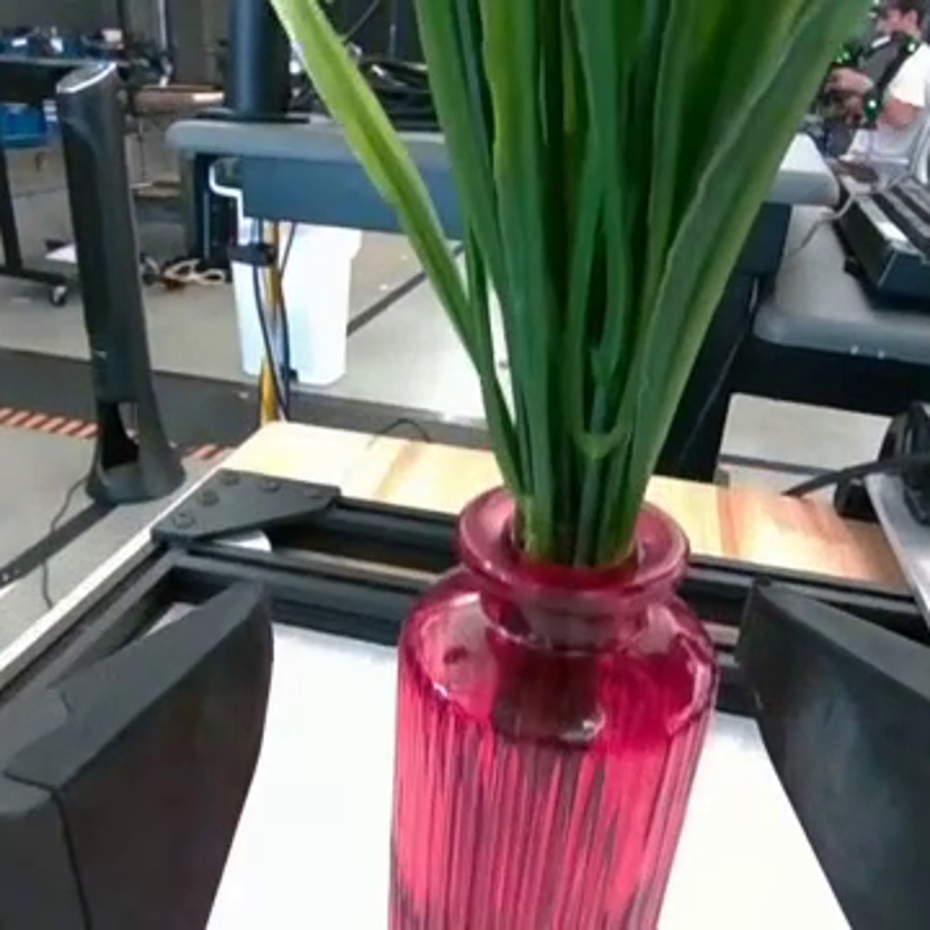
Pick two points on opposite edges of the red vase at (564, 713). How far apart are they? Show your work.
Actual size ≈ 4.6 cm
Endpoints: (399, 708), (709, 719)
Size in the image = √((709 - 399)² + (719 - 708)²) = 310 px
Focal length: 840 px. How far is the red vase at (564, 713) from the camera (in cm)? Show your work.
Distance from the camera = focal length × actual size / size in the image = 840 × 4.6 / 310 = 12.5 cm
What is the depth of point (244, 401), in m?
2.65
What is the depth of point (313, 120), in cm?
64.0
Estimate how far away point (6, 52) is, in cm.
331.7
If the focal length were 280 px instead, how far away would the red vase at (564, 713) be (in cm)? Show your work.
Distance from the camera = focal length × actual size / size in the image = 280 × 4.6 / 310 = 4.2 cm
